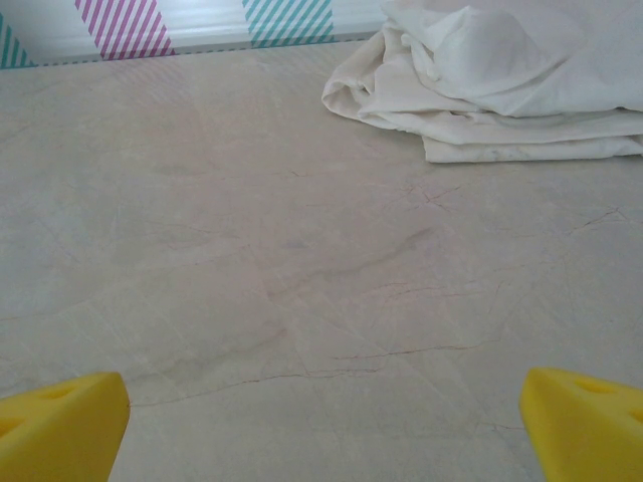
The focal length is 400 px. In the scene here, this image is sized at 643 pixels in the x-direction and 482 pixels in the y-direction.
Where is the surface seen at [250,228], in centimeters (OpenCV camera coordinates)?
(-3.9, -0.8, 23.2)

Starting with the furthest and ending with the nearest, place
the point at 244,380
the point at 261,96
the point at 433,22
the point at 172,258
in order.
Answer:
the point at 261,96 > the point at 433,22 > the point at 172,258 > the point at 244,380

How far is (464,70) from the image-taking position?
242 millimetres

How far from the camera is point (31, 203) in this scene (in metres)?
0.27

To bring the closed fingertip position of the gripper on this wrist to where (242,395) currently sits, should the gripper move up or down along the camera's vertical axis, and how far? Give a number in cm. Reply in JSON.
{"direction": "down", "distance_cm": 3.1}

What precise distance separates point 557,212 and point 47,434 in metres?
0.24

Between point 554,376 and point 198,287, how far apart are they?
0.555ft

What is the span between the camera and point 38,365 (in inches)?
7.44

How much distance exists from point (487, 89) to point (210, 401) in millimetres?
230

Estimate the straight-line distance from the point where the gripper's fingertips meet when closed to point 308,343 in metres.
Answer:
0.09

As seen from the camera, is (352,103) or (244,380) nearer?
(244,380)

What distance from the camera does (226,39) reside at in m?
0.41

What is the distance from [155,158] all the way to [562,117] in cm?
27.2

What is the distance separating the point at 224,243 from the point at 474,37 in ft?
0.64

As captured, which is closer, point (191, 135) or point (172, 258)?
point (172, 258)

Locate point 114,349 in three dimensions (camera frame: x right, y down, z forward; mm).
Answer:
(-98, 52, 190)

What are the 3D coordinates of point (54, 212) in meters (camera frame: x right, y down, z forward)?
(-0.175, -0.020, 0.262)

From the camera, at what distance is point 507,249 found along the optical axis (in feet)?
0.66

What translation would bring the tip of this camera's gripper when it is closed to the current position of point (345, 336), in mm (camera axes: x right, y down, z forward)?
(11, 8, 88)

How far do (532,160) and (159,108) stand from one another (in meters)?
0.29

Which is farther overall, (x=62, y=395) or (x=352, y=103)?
(x=352, y=103)

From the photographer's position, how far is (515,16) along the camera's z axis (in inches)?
10.10

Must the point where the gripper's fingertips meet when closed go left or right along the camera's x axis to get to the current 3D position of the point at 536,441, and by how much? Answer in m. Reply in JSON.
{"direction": "right", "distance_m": 0.048}

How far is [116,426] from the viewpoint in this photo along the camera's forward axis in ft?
0.30

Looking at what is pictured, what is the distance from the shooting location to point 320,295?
0.646 feet

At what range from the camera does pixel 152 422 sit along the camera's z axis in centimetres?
16.6

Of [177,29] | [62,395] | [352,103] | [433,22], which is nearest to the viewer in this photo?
[62,395]
